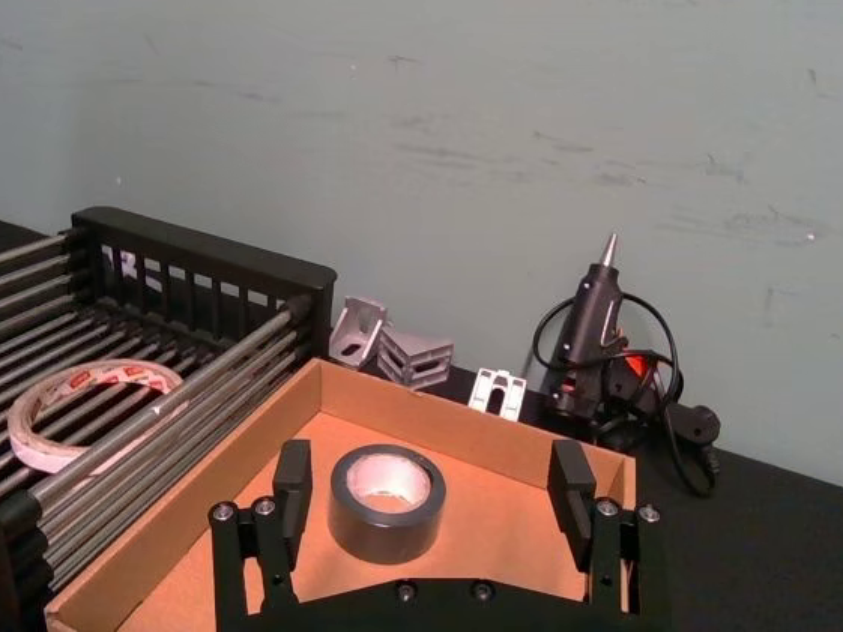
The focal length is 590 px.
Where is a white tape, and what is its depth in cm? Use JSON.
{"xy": [35, 451], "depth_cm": 30.0}
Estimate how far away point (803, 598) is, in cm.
29.8
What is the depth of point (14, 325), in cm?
40.2
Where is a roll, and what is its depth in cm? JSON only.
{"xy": [388, 493], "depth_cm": 32.7}
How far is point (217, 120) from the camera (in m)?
0.496
